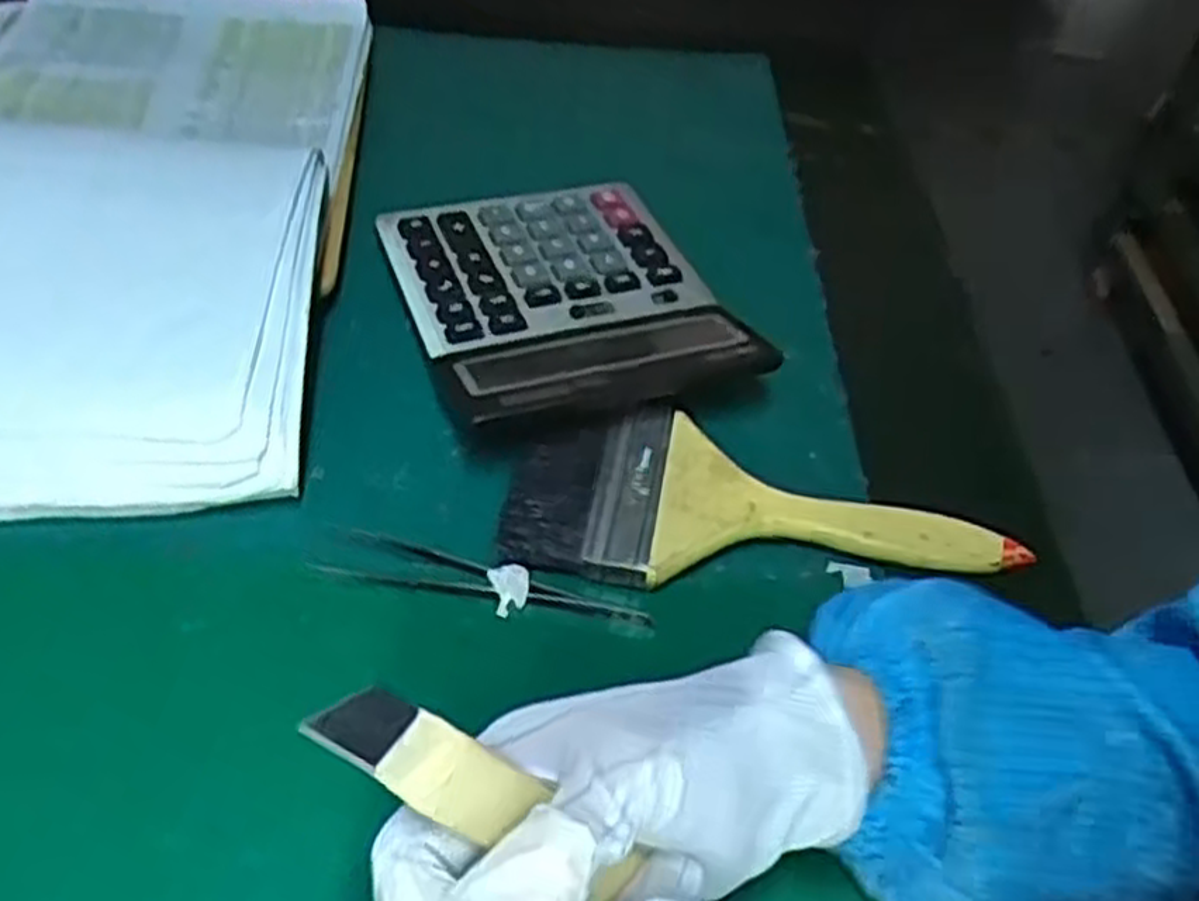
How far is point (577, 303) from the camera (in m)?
0.484
